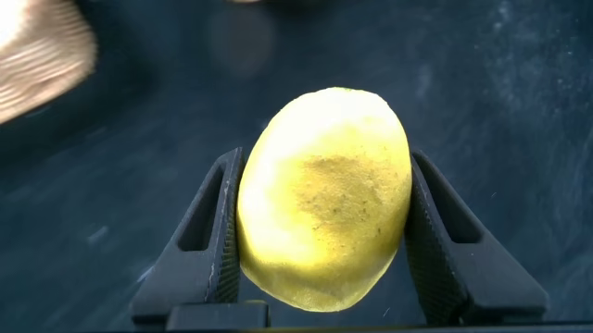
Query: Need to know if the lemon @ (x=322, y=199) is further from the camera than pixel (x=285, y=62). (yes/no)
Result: No
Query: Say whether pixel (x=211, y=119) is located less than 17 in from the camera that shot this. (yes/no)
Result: Yes
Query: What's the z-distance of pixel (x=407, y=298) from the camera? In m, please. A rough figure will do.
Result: 0.24 m.
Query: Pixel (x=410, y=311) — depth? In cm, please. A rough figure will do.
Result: 24 cm.
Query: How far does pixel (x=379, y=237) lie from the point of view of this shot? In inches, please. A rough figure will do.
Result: Roughly 3 in from the viewpoint.
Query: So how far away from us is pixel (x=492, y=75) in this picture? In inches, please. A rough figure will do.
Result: Somewhere near 10 in.
